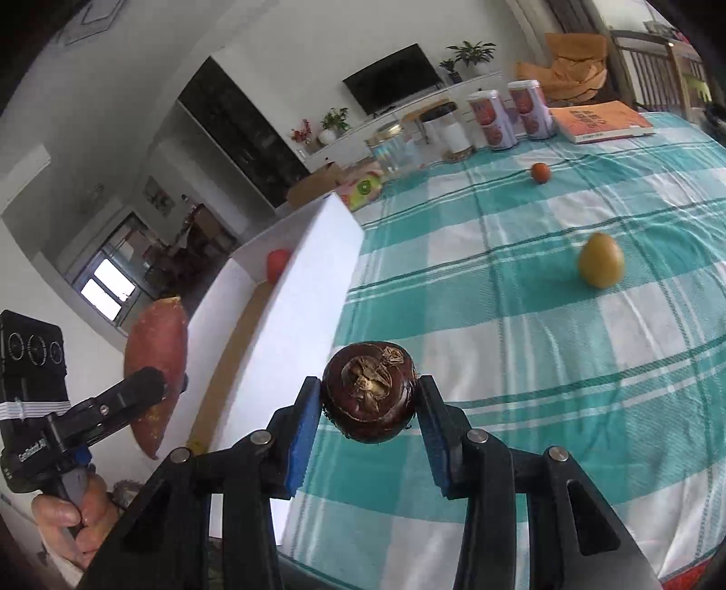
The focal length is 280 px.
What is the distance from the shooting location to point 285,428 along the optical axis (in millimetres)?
82

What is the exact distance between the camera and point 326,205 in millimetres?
400

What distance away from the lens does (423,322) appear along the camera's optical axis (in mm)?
288

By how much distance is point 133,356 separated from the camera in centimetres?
10.8

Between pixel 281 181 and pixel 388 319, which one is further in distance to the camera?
pixel 281 181

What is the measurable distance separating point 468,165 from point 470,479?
532 mm

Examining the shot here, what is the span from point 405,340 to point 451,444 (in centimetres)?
21.4

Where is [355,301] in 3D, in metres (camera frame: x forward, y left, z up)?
(0.376, 0.016, 0.015)

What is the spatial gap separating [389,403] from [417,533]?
14.4 centimetres

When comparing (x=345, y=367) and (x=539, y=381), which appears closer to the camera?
(x=345, y=367)

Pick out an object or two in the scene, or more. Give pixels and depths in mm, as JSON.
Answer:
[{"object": "dark fruit", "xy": [369, 393], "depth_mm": 104}]

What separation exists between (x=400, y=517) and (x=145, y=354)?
0.205 meters

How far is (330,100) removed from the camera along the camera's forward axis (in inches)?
90.54

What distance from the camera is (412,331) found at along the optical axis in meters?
0.289

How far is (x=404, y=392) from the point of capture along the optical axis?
106mm

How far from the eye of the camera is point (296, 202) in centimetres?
289.9

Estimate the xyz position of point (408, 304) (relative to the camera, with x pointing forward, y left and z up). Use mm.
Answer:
(317, -47, 9)

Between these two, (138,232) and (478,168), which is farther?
(138,232)
